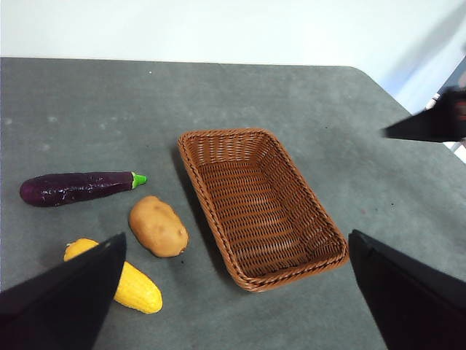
Viewing the camera frame through a mirror by mistake, on which side of the gripper would the potato seem to be, left or right?
Right

From the middle of the image, which direction, right or left, should a sideways sweep go so that it meets the eggplant on its way to the border?
Left

If this image were rotated a full 360 degrees, on which side of the potato would the eggplant be, left or right?
Left

